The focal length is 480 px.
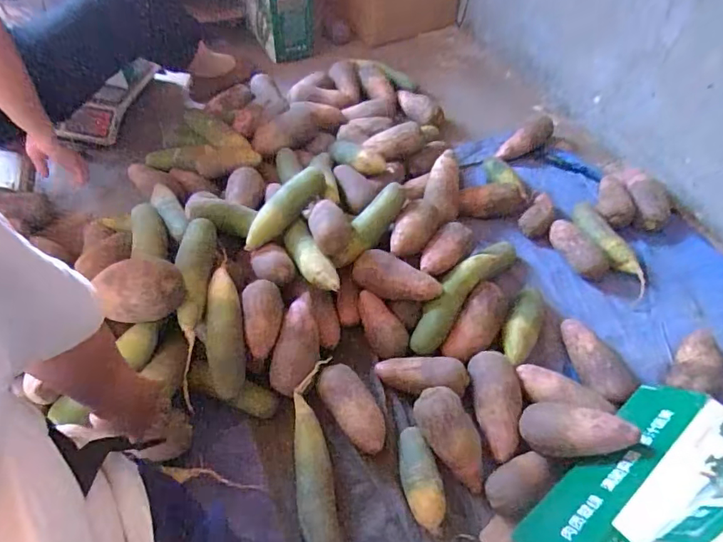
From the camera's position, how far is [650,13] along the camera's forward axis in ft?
3.441

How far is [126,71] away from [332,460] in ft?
2.919

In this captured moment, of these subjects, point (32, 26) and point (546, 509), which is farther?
point (32, 26)

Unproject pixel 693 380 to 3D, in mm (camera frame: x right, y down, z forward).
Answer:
(515, 171, 762)

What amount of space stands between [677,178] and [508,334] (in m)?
0.577

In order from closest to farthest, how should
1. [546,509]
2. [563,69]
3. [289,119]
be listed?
1. [546,509]
2. [289,119]
3. [563,69]

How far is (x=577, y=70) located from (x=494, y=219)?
2.017 ft

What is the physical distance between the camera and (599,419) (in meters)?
0.658

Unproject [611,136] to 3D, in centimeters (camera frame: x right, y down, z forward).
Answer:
(61.0, -32.8, 118.9)

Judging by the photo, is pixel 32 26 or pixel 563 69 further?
pixel 563 69

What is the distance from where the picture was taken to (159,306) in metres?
0.670

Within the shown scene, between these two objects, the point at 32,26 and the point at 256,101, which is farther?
the point at 256,101

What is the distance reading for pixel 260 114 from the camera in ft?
3.587

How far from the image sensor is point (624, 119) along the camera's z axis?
1.157 meters

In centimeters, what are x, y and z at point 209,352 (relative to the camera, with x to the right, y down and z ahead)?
(-24.6, 13.1, 76.0)

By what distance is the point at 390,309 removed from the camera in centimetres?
83.9

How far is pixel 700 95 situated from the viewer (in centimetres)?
100.3

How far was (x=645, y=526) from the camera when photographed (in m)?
0.575

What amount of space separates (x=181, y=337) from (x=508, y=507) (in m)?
0.538

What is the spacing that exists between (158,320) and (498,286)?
0.579 meters

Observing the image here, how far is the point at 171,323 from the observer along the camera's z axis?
27.58 inches

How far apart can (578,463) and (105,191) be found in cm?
103.5

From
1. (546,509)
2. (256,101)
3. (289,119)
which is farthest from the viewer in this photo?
(256,101)
